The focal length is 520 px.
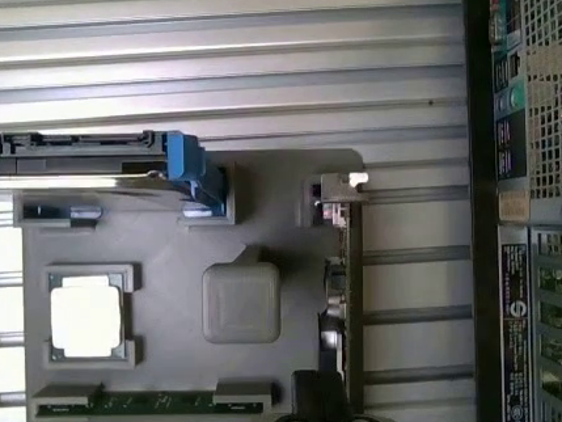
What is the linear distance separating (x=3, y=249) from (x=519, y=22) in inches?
13.44

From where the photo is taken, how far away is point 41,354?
326mm

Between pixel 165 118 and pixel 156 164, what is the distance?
0.553ft

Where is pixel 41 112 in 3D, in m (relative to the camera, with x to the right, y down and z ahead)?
(-0.158, -0.065, 0.339)

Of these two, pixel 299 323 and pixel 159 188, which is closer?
pixel 159 188

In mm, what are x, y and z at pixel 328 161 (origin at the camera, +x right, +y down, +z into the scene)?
(30, -31, 333)

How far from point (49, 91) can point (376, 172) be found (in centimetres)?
22.1

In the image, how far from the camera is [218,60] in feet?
1.116

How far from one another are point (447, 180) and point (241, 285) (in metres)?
0.200

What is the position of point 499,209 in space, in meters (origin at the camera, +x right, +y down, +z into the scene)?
(0.134, -0.001, 0.316)

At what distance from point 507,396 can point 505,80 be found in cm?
19.3

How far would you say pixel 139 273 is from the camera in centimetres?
32.9

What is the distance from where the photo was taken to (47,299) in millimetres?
321

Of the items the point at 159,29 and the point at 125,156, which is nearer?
the point at 125,156

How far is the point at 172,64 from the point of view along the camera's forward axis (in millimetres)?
340

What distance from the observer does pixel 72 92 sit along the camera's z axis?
339mm

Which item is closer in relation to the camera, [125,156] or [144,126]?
[125,156]

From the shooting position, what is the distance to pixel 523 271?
0.318 m

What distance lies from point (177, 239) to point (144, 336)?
6.6 cm

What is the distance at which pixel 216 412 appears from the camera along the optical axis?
30.6 cm

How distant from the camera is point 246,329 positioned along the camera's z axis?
7.45 inches
